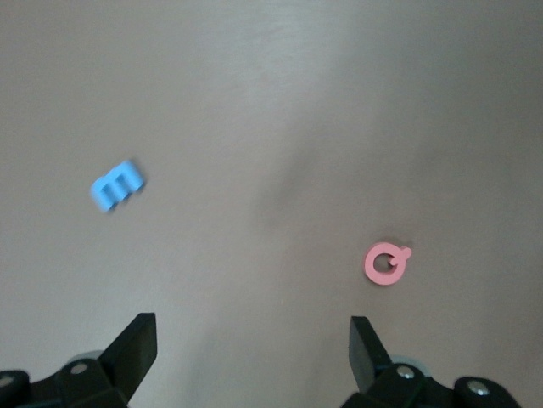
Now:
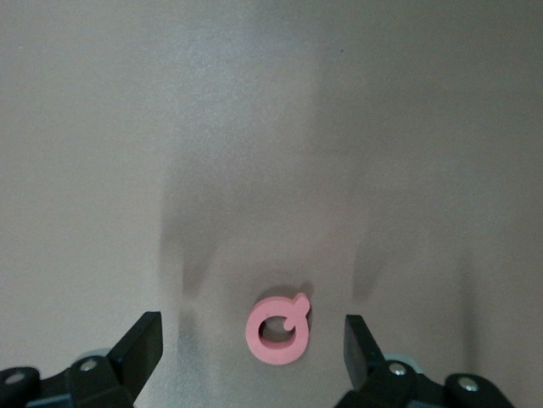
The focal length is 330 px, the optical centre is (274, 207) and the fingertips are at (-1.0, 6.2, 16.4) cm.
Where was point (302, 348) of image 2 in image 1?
[398, 277]
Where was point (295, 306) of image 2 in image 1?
[402, 251]
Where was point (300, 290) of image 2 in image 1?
[405, 244]
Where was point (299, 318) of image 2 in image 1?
[402, 259]
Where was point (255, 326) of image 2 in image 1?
[375, 256]
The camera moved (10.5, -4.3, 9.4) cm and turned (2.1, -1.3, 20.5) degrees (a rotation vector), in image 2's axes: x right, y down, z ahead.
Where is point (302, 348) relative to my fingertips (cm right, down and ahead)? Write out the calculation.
In image 1: (398, 277)
Lens distortion: small
With the camera's turn undone = (398, 277) rotated by (-2.1, 1.3, -20.5) degrees = (426, 240)
Shift in x = 426 - 302 = 124 px
Pixels from centre = 426 - 274 = 152 px
Depth = (focal length · move right - pixels from centre · move ahead) / shift = (330 · 10.5 - 152 · 9.4) / 124 = (3465 - 1428.8) / 124 = 2036.2 / 124 = 16.4 cm
Right of the camera = (x - centre x) · depth / focal length = (302 - 274) · 16.4 / 330 = 1.4 cm
Down from the camera = (y - centre y) · depth / focal length = (348 - 207) · 16.4 / 330 = 7.0 cm
From the fingertips = (right, down, depth) - fingertips = (1.4, 7.0, 16.4) - (-1.0, 6.2, 16.4) = (2.4, 0.8, 0.0) cm
Would the fingertips close on that exact spot? maybe
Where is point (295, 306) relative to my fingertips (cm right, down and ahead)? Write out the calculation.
In image 1: (402, 251)
Lens distortion: small
With the camera's turn undone = (402, 251) rotated by (-2.1, 1.3, -20.5) degrees = (421, 214)
Shift in x = 421 - 295 = 126 px
Pixels from centre = 421 - 274 = 147 px
Depth = (focal length · move right - pixels from centre · move ahead) / shift = (330 · 10.5 - 147 · 9.4) / 126 = (3465 - 1381.8) / 126 = 2083.2 / 126 = 16.5 cm
Right of the camera = (x - centre x) · depth / focal length = (295 - 274) · 16.5 / 330 = 1.1 cm
Down from the camera = (y - centre y) · depth / focal length = (306 - 207) · 16.5 / 330 = 5.0 cm
From the fingertips = (right, down, depth) - fingertips = (1.1, 5.0, 16.5) - (-1.0, 6.2, 16.4) = (2.1, -1.2, 0.1) cm
Would the fingertips close on that exact spot? maybe
